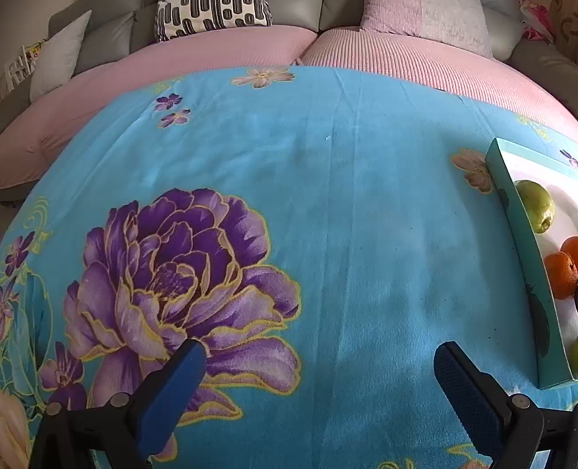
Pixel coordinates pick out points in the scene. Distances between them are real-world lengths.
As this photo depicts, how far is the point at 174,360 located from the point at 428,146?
0.270 m

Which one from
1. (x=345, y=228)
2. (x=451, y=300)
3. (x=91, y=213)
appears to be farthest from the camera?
(x=91, y=213)

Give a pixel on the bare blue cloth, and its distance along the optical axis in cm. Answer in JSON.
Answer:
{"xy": [358, 214], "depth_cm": 18.6}

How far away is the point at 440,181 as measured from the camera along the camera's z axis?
207mm

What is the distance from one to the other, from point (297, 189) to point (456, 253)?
4.87 inches

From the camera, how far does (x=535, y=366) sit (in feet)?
0.351

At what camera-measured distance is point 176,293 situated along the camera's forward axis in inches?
6.07

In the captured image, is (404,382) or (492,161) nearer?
(404,382)

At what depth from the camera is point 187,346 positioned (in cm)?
9.6

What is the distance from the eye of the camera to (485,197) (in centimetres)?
19.6

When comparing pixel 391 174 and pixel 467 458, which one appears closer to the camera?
pixel 467 458

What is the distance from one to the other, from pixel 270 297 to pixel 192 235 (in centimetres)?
7.2

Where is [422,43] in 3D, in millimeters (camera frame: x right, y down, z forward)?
(308, -490, 503)

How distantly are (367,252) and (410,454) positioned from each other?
12.2 cm

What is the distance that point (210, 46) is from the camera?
0.525 meters

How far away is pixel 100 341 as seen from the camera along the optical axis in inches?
5.37

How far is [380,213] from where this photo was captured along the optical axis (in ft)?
0.610

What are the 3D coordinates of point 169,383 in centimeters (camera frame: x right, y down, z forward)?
(-4.0, 4.6, 7.3)
